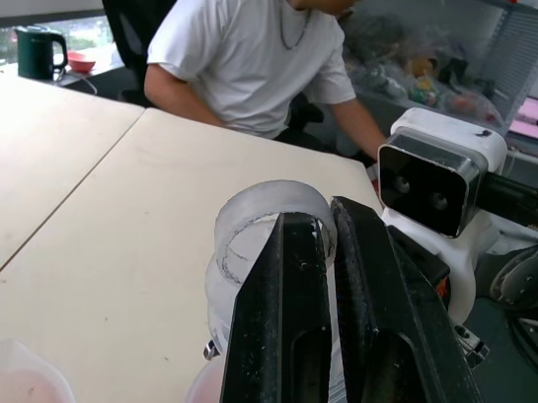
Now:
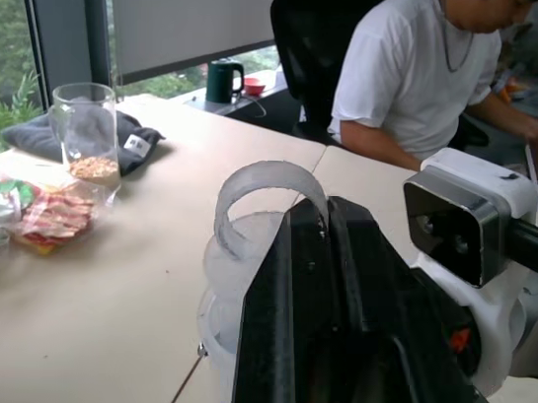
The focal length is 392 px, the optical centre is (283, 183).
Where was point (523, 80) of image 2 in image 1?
[348, 61]
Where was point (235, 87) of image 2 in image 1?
[56, 62]
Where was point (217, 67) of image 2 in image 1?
[30, 36]
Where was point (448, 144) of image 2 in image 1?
[282, 116]
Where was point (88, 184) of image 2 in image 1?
out of view
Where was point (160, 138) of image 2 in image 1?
out of view
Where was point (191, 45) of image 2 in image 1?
out of view
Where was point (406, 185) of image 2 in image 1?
moved
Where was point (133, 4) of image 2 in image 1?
out of view
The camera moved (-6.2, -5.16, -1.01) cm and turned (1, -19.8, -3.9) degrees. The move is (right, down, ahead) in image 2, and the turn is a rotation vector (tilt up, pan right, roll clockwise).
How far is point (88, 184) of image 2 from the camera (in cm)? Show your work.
Same point in image 1: out of view, so can't triangulate
Depth ≈ 39.5 cm
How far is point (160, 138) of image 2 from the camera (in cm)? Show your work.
Same point in image 1: out of view, so can't triangulate
Depth ≈ 55.6 cm
